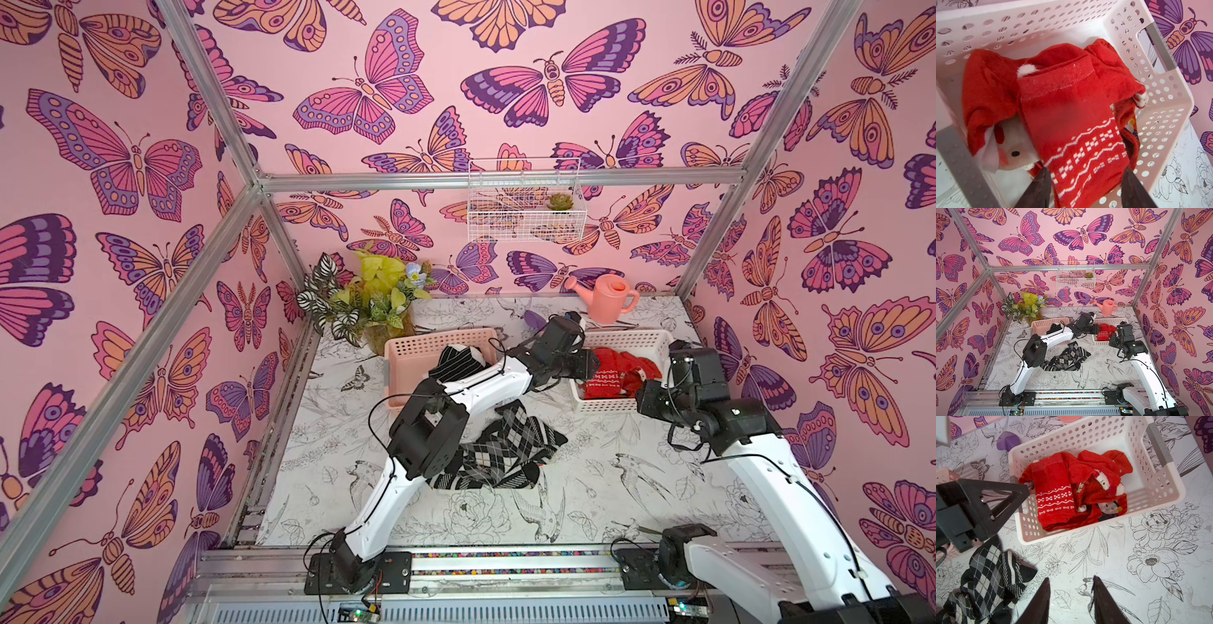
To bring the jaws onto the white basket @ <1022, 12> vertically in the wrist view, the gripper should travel 7.2 centimetres up.
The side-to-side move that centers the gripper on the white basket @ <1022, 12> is 5.9 centimetres left.
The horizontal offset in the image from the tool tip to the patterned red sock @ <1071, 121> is 1.4 centimetres left.
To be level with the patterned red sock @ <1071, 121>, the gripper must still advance 5.1 centimetres.
